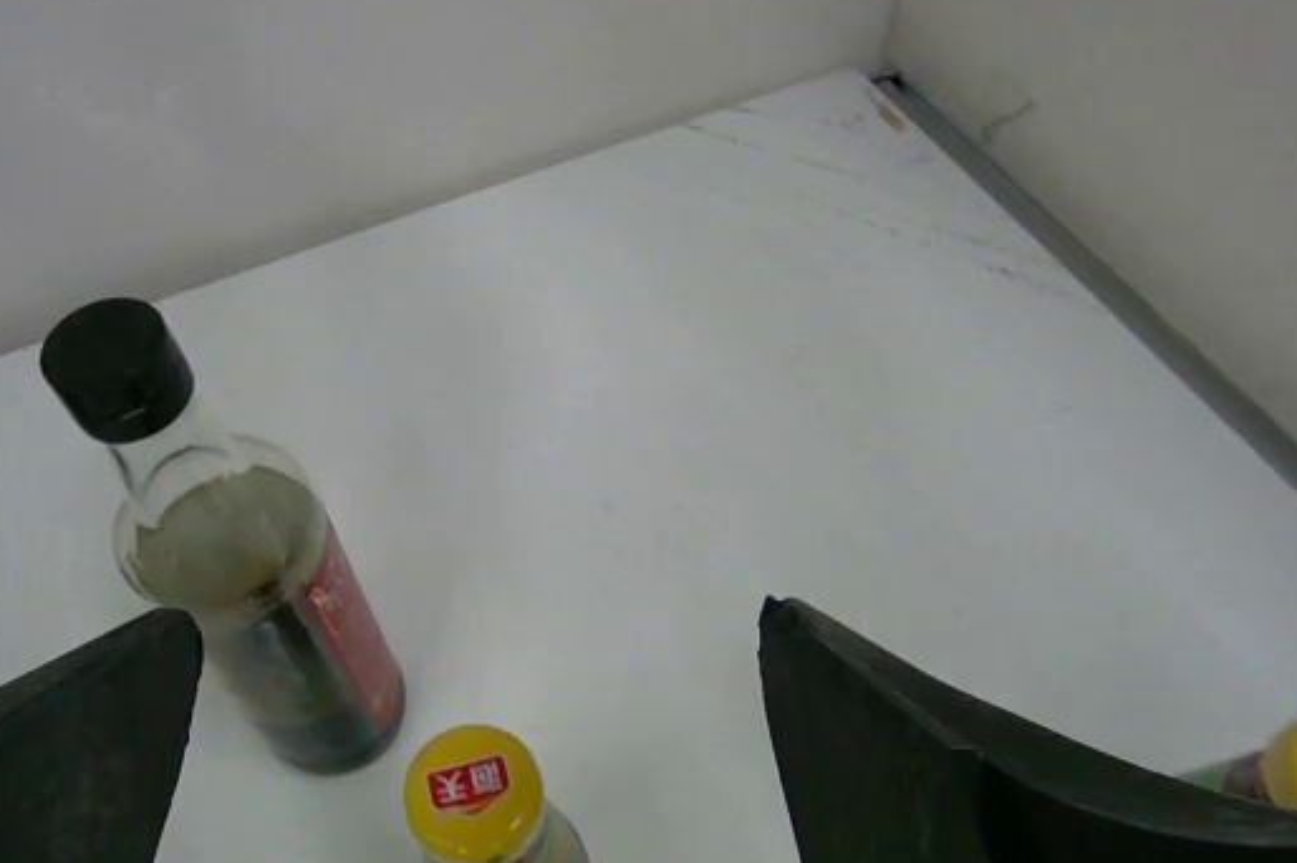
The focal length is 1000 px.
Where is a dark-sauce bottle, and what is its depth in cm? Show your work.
Location: (246, 604)
Opposite edges: (149, 600), (298, 468)
Size in pixels = √((298 - 149)² + (600 - 468)²) = 199 px
True size ≈ 6.1 cm
Depth = focal length × true size / size in pixels = 1000 × 6.1 / 199 = 30.7 cm
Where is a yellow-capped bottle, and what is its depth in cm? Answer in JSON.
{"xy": [505, 854], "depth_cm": 22.8}
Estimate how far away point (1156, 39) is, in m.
0.472
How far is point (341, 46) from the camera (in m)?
0.529
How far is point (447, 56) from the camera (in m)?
0.555
